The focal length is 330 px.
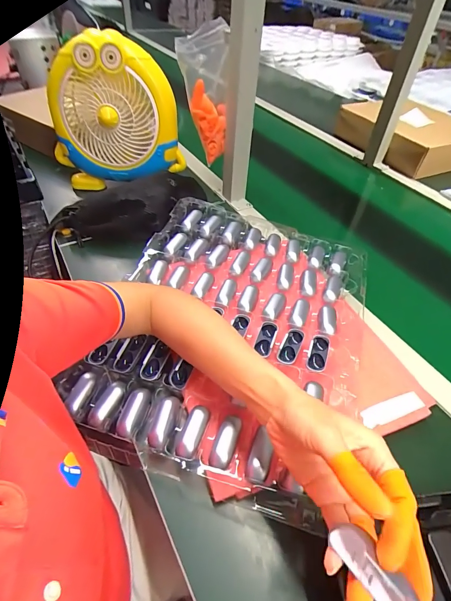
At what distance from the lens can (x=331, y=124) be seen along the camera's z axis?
1.038m

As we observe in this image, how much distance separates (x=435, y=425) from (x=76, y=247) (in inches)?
24.23

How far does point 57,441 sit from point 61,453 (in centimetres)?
1.0

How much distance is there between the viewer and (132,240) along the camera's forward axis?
1.970 ft

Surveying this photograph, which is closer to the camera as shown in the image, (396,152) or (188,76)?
(188,76)

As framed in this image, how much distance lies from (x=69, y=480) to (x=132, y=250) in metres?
0.412

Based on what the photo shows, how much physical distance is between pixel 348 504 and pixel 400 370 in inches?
9.93

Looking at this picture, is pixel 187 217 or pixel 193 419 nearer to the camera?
pixel 193 419

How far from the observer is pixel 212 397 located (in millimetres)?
383

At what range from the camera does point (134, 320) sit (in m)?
0.379

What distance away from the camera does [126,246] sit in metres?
0.604

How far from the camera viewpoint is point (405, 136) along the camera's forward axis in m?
0.858

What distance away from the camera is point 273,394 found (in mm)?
286

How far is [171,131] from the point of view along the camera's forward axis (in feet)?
2.197

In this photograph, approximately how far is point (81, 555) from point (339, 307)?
409mm

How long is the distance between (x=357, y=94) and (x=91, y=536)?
63.67 inches

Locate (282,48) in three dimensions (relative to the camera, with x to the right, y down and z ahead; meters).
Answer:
(0.295, -1.299, 1.727)

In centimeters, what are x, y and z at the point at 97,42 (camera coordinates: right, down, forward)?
(-21.5, -43.3, 56.2)

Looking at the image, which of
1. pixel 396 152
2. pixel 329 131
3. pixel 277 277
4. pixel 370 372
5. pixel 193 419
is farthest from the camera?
pixel 329 131

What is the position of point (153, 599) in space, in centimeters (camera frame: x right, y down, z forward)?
(-10.3, 42.8, 47.9)

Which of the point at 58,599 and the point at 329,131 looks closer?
the point at 58,599

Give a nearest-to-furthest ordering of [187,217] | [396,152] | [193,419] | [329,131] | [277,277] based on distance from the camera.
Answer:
[193,419], [277,277], [187,217], [396,152], [329,131]

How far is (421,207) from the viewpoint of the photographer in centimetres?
79.9
